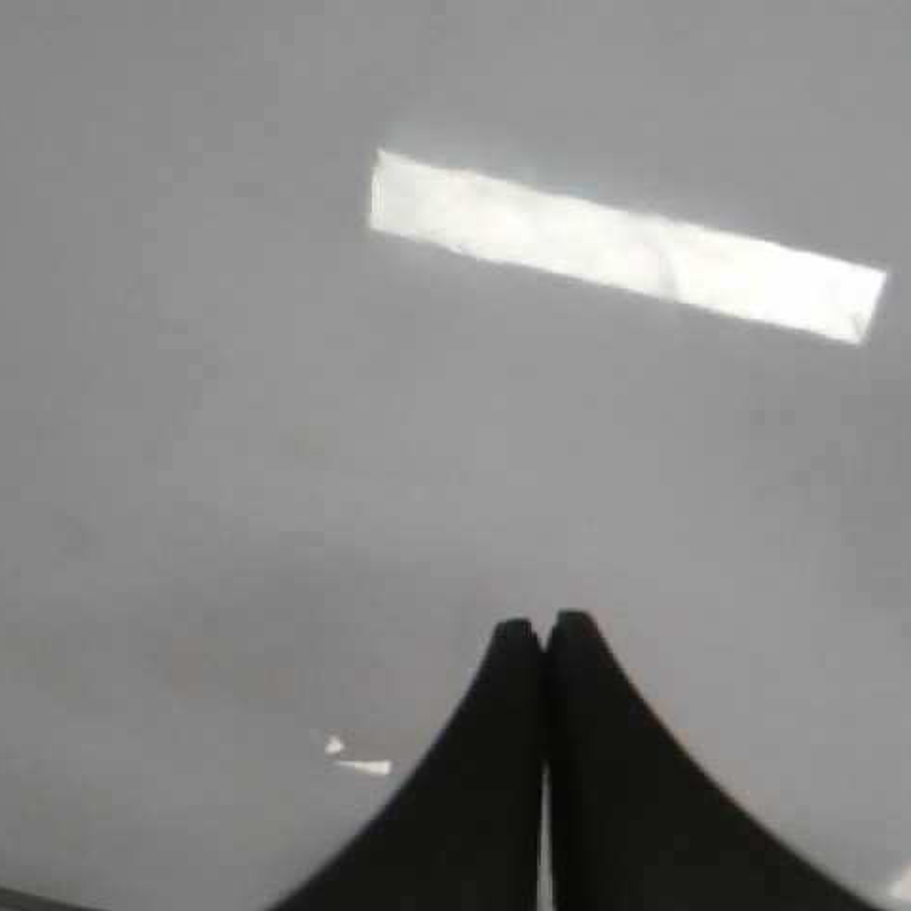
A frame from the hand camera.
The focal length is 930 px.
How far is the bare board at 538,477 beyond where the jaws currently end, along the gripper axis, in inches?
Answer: 3.0 inches
